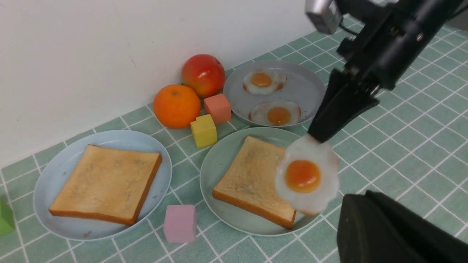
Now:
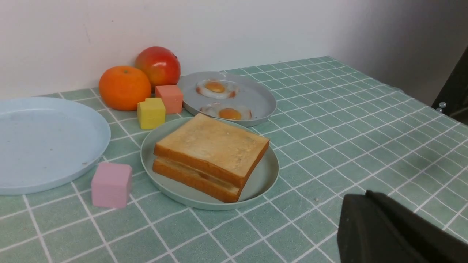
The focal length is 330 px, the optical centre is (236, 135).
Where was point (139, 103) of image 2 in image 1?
[192, 123]
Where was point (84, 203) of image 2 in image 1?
[161, 240]
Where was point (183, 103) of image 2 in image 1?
[232, 112]
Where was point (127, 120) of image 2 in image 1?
[183, 139]
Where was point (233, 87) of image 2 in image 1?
[280, 75]
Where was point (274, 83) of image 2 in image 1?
[324, 58]
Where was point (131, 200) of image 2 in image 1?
[199, 232]
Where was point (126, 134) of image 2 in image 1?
[185, 156]
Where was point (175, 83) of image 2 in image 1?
[222, 88]
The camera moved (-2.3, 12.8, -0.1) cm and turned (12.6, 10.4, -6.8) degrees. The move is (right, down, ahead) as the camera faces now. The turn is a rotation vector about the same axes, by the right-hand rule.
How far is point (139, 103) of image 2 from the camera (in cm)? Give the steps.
In image 1: (192, 123)
Lens distortion: small
Corrected for the turn = (192, 123) rotated by (-12.6, -10.4, 6.8) degrees = (125, 188)
Disparity in y = 188 - 103 = 85 px
Pixels from centre = 188 - 135 = 53 px
Depth = (focal length * move down - pixels from centre * move ahead) / disparity = (330 * 12.8 - 53 * (-0.1)) / 85 = (4224 - (-5.3)) / 85 = 4229.3 / 85 = 49.8 cm
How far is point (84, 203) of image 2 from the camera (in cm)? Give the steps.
In image 1: (161, 240)
Lens distortion: small
Corrected for the turn = (161, 240) rotated by (-12.6, -10.4, 6.8) degrees = (63, 323)
Disparity in y = 323 - 203 = 120 px
Pixels from centre = 323 - 135 = 188 px
Depth = (focal length * move down - pixels from centre * move ahead) / disparity = (330 * 12.8 - 188 * (-0.1)) / 120 = (4224 - (-18.8)) / 120 = 4242.8 / 120 = 35.4 cm
